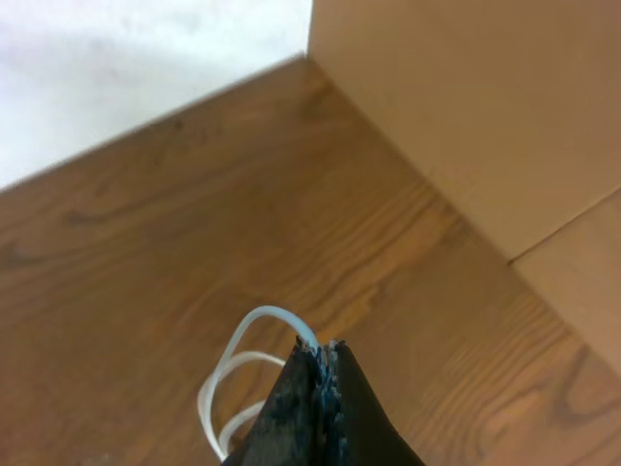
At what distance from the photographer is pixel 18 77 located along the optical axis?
1.236ft

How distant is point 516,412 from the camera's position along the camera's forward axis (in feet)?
1.42

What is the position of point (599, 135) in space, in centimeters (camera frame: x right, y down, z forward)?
(23.4, -7.9, 33.6)

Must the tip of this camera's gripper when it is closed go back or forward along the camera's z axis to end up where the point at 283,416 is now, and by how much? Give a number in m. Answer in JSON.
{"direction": "back", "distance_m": 0.026}

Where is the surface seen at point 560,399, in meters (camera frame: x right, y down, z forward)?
(0.268, 0.178, 0.446)

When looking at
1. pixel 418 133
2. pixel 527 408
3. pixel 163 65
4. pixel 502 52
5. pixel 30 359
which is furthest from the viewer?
pixel 418 133

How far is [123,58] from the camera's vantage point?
16.93 inches

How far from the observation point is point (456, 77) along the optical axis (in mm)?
419

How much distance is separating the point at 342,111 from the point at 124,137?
0.28 metres

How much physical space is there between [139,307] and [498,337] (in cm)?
39.0

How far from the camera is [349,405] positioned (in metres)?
0.07

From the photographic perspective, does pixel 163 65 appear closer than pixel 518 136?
No

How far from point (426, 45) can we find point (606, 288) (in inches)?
11.94

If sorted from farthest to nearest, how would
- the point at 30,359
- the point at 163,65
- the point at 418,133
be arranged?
1. the point at 418,133
2. the point at 163,65
3. the point at 30,359

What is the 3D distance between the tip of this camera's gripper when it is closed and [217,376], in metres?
0.34

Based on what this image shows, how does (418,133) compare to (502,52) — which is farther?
(418,133)

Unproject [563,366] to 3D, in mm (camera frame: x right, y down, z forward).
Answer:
(281, 149, 462)

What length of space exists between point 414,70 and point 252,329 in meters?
0.33

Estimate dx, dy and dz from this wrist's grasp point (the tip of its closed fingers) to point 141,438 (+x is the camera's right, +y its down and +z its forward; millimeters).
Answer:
(-153, 152, 284)

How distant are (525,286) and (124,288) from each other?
454 millimetres

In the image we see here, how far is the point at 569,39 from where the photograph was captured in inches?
12.40

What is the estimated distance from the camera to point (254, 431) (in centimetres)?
6.5

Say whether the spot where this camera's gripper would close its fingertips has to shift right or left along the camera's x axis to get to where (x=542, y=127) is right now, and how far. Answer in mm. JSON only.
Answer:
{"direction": "right", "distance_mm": 208}

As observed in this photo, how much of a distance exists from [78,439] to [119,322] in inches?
4.19

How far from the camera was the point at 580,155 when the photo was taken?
359 millimetres

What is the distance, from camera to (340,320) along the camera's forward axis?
0.45m

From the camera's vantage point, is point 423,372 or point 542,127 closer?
point 542,127
